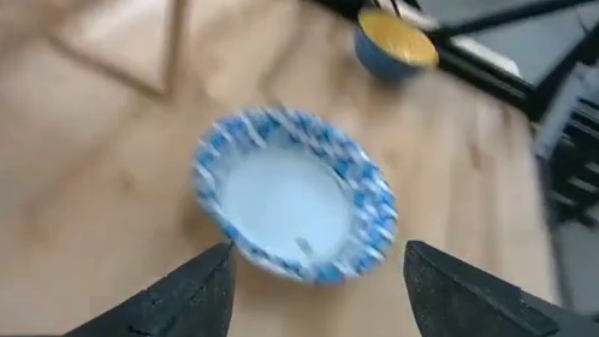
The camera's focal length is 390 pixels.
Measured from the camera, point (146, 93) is 40.3 centimetres away.
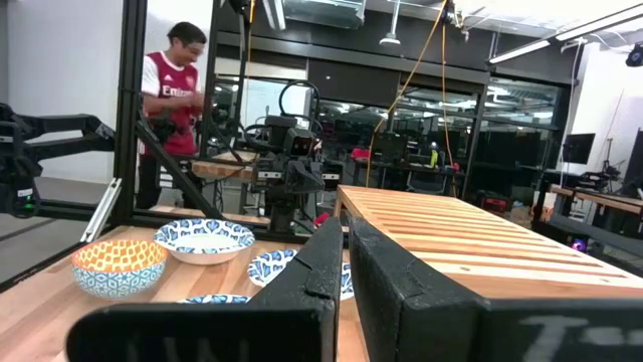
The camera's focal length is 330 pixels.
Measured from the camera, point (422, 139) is 458.0 centimetres away.
